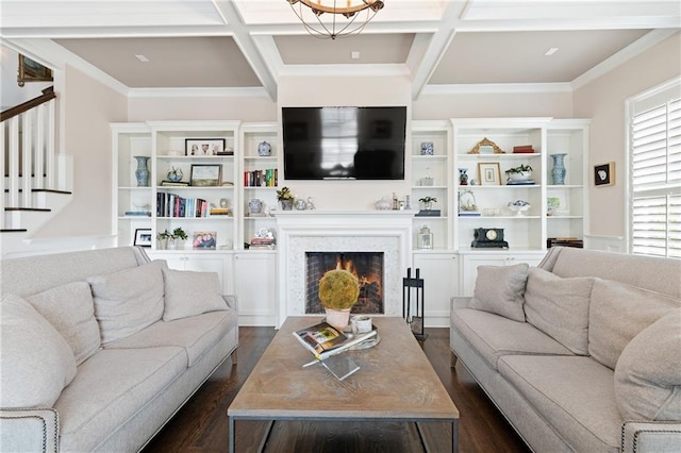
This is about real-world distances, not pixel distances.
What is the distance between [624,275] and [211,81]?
171 inches

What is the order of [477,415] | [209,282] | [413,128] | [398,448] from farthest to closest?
[413,128] → [209,282] → [477,415] → [398,448]

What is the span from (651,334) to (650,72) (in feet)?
10.2

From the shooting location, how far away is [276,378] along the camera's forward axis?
1.68 metres

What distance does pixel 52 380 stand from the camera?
1.34 meters

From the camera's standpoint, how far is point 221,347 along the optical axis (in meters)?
2.63

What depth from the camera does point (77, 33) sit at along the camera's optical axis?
2805 millimetres

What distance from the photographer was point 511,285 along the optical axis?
8.50 feet

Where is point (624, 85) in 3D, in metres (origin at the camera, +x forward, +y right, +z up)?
(3.55, 2.85, 1.42)

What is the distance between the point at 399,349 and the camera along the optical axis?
6.73 ft

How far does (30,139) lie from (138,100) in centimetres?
152

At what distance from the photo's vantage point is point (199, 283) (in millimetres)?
2791

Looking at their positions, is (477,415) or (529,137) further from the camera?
(529,137)

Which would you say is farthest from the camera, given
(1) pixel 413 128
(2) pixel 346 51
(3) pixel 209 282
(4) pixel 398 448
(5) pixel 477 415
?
(1) pixel 413 128

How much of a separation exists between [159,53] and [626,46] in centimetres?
453

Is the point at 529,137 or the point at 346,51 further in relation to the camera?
the point at 529,137

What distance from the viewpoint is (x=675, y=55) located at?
9.78 ft

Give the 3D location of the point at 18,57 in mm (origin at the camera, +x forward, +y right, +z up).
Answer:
(4102, -3733, 1956)

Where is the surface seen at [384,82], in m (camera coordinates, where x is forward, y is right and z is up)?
(3.94, 0.49, 1.61)

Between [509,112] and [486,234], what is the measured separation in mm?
1564

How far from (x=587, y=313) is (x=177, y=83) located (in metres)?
4.63

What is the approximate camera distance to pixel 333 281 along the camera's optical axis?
2.17 metres
